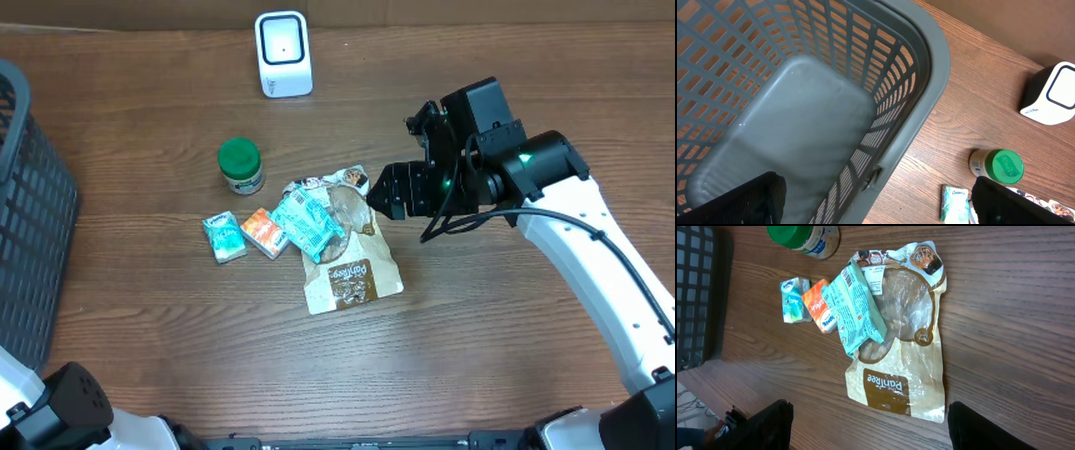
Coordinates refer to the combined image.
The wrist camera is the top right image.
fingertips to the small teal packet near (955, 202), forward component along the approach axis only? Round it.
22 centimetres

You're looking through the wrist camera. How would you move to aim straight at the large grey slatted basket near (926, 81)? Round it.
5 centimetres to the right and 2 centimetres up

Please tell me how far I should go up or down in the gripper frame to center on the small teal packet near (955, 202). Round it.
28 centimetres down

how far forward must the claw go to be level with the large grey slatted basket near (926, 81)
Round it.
11 centimetres

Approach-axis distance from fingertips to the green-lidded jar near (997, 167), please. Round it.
23 centimetres

